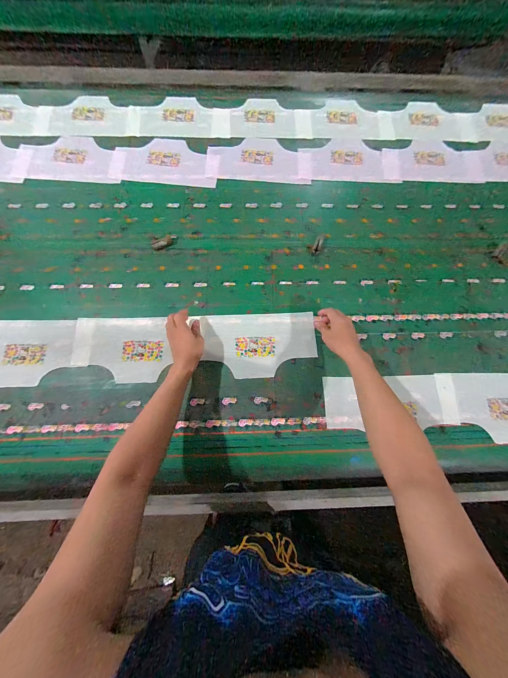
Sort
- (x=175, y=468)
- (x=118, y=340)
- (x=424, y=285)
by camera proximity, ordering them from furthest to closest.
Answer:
1. (x=424, y=285)
2. (x=118, y=340)
3. (x=175, y=468)

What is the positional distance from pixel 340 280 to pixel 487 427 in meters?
0.50

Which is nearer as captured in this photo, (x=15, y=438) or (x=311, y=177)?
(x=15, y=438)

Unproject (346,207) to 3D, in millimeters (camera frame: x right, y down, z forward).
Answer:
(276, -390, 688)

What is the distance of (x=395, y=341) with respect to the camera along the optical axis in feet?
1.96

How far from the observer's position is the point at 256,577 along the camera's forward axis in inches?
11.30

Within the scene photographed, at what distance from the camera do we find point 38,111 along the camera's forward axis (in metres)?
0.74

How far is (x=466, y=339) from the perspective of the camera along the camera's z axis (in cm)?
60.3

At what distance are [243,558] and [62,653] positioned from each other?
200 millimetres

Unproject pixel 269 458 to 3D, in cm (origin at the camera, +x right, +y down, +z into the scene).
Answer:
(3.6, 28.3, 54.8)

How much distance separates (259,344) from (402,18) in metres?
1.52

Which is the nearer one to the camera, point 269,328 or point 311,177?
point 269,328

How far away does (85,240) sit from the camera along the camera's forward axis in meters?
0.66

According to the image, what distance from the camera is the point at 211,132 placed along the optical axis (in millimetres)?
713

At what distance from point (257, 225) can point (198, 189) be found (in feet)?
0.70

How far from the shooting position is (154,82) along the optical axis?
96.0cm

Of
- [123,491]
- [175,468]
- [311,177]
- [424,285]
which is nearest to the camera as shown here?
[123,491]

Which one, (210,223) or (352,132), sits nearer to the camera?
(210,223)

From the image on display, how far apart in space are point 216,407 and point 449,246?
0.78m

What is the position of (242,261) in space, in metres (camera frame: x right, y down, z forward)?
(-0.033, -0.216, 0.645)

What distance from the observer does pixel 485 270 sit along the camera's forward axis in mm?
635

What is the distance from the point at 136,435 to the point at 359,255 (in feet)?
2.29

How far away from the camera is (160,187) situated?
0.69m
